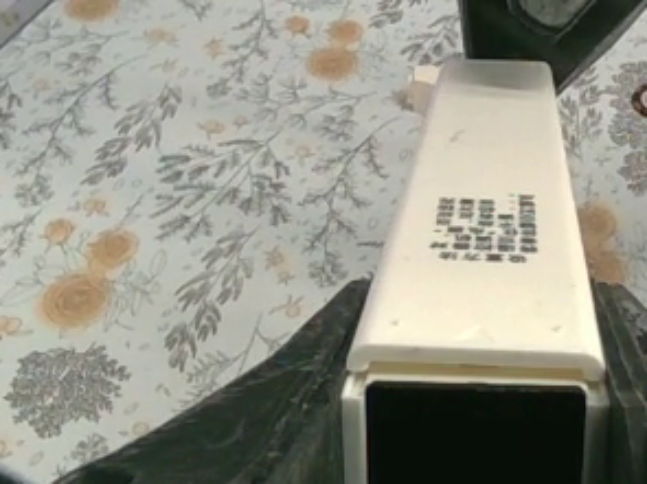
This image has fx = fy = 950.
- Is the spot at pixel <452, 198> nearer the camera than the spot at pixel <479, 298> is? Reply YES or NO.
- NO.
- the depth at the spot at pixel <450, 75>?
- Close to 21.1 centimetres.
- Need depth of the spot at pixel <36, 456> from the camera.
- Estimated at 53.5 centimetres.
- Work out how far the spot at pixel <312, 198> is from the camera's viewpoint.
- Roughly 64.3 centimetres.
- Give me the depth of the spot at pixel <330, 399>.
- Maybe 9.8 centimetres.
